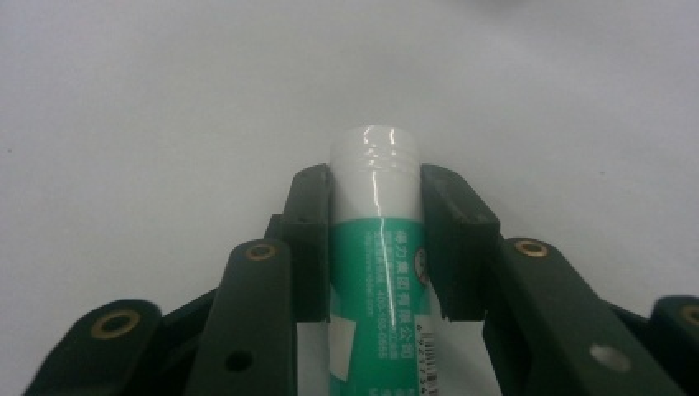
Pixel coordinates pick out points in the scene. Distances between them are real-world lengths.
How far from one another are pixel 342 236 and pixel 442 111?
0.07 metres

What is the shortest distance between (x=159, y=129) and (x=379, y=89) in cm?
8.3

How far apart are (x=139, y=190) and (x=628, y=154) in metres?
0.17

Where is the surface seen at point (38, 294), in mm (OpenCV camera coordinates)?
(-95, 30, 109)

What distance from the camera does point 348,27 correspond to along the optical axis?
0.486 feet

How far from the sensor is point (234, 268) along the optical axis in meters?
0.07

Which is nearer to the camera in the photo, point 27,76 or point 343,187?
point 343,187

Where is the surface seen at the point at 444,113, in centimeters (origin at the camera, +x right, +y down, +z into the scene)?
(3.5, -3.1, 13.0)

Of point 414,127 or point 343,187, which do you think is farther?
point 414,127

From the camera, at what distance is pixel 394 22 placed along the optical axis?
148 mm

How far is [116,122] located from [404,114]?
4.23 inches

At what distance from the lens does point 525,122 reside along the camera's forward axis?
127 mm

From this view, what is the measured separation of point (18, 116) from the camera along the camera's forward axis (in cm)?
13.5

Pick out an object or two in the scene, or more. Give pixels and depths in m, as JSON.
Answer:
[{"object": "green-and-white tube", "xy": [376, 248], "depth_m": 0.086}]

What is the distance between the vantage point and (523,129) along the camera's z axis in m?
0.13

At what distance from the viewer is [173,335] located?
65 mm

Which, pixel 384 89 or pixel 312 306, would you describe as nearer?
pixel 312 306

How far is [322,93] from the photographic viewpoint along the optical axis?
0.445 ft
